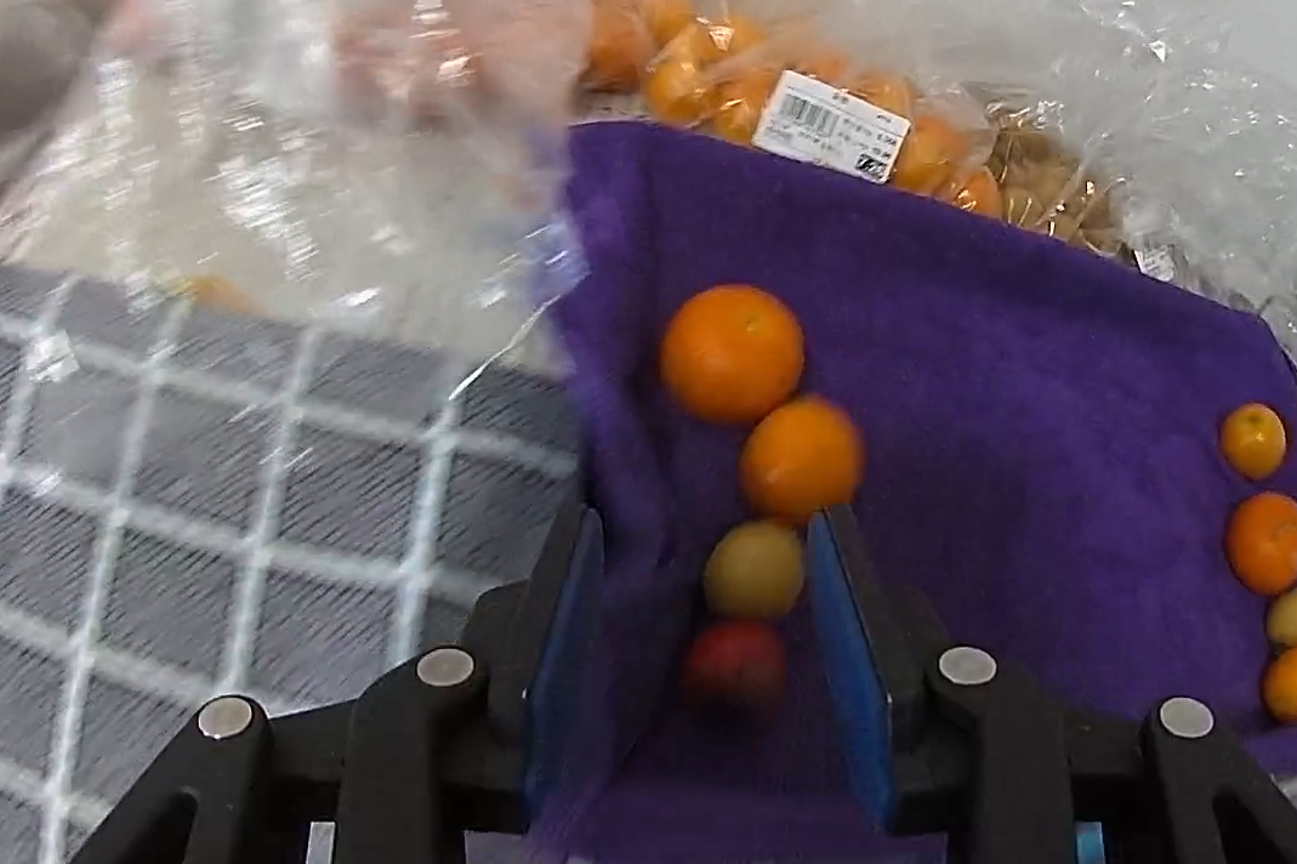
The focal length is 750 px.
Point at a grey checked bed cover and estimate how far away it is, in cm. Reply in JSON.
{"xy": [92, 510], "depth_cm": 14.0}
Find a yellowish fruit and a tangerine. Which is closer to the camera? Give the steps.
Yellowish fruit: at (752, 575), depth ~ 16.8 cm
Tangerine: at (732, 345), depth ~ 19.9 cm
Comparison: 16.8 < 19.9
Closer to the camera: yellowish fruit
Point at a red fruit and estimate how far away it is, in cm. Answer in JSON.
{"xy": [732, 669], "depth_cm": 15.3}
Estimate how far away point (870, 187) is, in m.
0.26
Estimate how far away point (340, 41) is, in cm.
20.1
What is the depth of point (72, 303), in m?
0.16
